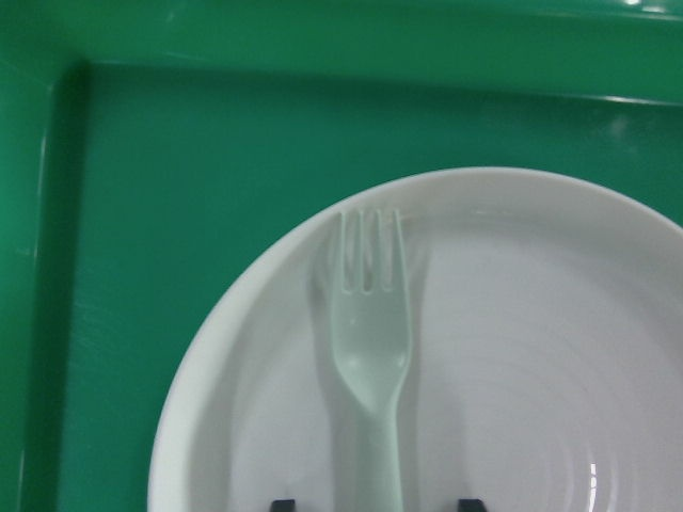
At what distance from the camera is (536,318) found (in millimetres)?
150

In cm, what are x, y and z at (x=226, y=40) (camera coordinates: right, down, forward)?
(-3.4, -6.4, 14.5)

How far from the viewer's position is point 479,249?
0.15 meters

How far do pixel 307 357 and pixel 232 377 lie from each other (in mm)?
23

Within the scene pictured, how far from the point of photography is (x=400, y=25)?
13.5cm

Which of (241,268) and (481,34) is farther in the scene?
(241,268)

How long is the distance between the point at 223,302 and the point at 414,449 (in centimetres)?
7.2

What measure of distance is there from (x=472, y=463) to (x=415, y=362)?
35 millimetres

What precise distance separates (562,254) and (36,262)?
16.1 cm

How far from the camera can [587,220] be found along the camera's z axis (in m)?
0.14

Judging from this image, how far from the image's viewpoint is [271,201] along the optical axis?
0.16 m

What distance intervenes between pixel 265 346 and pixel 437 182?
0.226ft

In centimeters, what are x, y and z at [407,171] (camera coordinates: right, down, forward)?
(2.1, -2.8, 15.7)

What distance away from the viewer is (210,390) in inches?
5.65

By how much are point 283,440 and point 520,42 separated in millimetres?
134

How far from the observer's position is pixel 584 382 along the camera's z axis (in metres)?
0.15

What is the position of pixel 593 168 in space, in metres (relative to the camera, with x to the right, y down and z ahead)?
(0.080, -0.029, 0.157)

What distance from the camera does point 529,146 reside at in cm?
15.7

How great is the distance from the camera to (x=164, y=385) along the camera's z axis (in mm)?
155
